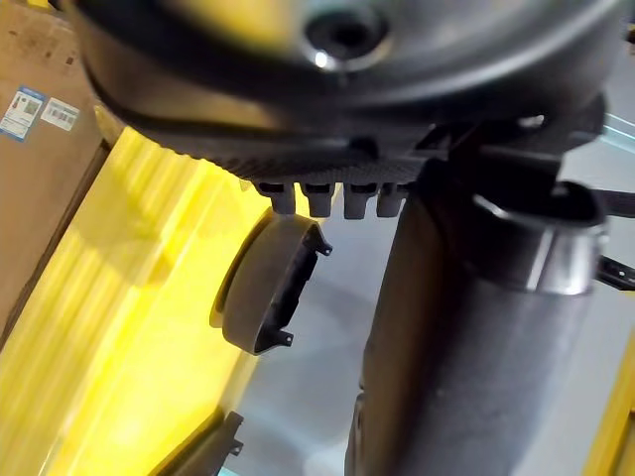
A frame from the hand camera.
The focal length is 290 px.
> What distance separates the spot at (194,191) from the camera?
Close to 14 centimetres.
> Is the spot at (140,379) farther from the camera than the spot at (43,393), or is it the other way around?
The spot at (140,379), it's more distant.
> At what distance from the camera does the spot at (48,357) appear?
The spot at (48,357) sits about 13 centimetres away.
